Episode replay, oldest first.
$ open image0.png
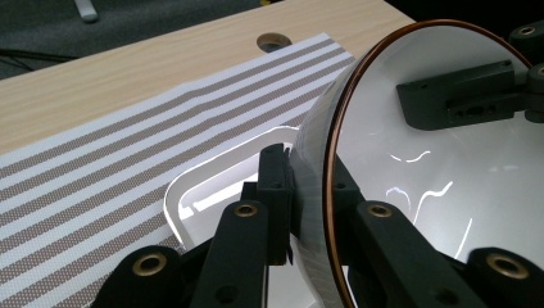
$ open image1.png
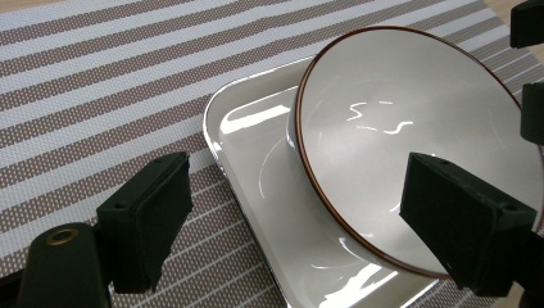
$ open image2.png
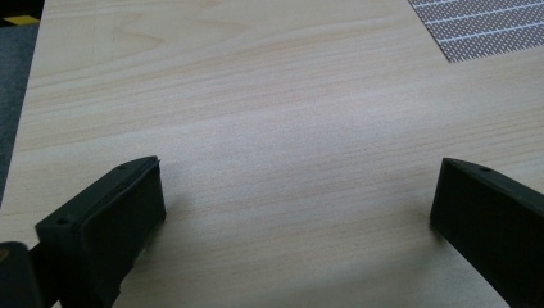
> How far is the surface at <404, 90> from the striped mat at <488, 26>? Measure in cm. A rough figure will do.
6 centimetres
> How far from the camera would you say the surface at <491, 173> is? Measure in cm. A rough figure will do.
7 centimetres
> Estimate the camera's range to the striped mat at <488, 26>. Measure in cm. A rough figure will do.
14 centimetres
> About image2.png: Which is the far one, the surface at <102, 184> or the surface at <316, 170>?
the surface at <316, 170>
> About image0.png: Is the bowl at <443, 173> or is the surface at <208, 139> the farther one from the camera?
the surface at <208, 139>
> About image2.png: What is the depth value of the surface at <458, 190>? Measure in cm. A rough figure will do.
7 centimetres
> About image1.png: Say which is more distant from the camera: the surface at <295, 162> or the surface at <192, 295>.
the surface at <192, 295>
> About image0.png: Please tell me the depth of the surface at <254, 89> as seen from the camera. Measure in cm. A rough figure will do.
33 centimetres
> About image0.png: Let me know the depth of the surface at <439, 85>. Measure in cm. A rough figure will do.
10 centimetres
